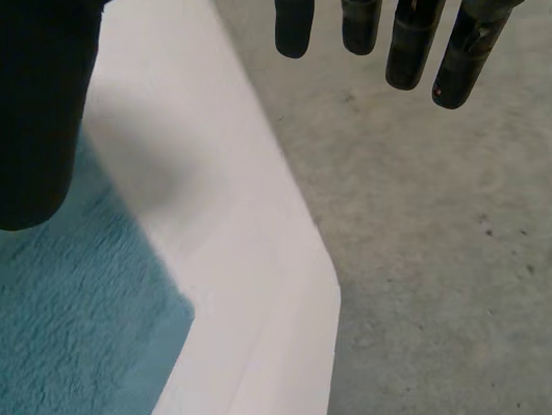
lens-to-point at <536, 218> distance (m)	0.510
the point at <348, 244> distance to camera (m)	0.577
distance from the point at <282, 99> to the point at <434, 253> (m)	0.290
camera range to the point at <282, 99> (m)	0.527
